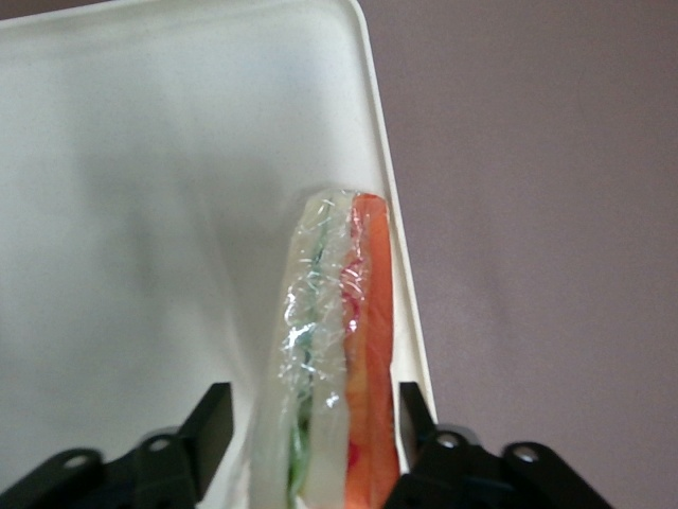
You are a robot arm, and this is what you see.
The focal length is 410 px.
distance camera to the sandwich at pixel x=340, y=318 (centimetres):
14
the cream-beige tray at pixel x=159, y=212 distance to camera (centimetres):
21
the surface at x=542, y=456 camera distance (centimetres):
9
the cream-beige tray at pixel x=159, y=212 to the sandwich at pixel x=340, y=318 dist (centimetres):
13
line length the surface at x=542, y=456 to the surface at x=575, y=91 (centimetres):
20
lens-to-surface at x=565, y=458 distance (centimetres):
23
estimated depth of the surface at x=117, y=269 (centimetres):
22
